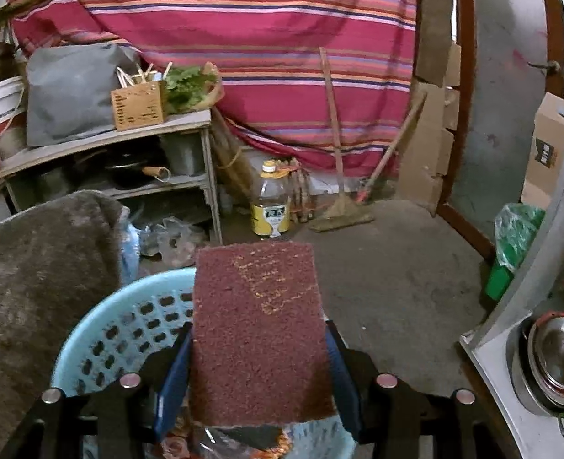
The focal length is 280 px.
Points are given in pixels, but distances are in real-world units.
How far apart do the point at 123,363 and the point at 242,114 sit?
109.4cm

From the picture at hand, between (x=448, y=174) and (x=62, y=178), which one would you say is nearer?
(x=62, y=178)

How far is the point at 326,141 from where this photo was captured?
1271 millimetres

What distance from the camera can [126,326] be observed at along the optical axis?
246mm

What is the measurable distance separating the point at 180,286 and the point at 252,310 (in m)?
0.190

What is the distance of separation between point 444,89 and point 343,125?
615 mm

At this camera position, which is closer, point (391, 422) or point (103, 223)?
point (391, 422)

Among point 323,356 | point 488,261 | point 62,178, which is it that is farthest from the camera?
point 488,261

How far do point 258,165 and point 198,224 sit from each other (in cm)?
38.3

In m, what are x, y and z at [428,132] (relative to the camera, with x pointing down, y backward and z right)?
(-0.531, -1.315, 0.797)

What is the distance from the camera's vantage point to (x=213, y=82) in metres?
0.890

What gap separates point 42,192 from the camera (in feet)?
2.474

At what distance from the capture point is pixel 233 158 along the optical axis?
1.089 meters

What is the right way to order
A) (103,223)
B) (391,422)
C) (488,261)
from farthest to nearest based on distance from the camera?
(488,261) → (103,223) → (391,422)

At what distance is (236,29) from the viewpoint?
2.975 feet

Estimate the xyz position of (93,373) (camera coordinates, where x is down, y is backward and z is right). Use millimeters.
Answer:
(135, -198, -178)

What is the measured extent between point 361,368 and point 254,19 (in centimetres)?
122.1

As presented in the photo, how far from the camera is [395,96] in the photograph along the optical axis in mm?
1232

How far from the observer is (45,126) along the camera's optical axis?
714mm

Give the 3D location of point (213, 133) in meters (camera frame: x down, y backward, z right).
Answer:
(-0.350, -0.959, -0.242)

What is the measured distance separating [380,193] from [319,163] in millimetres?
415

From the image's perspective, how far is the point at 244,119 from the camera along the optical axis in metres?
1.146

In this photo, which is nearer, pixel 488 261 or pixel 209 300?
pixel 209 300
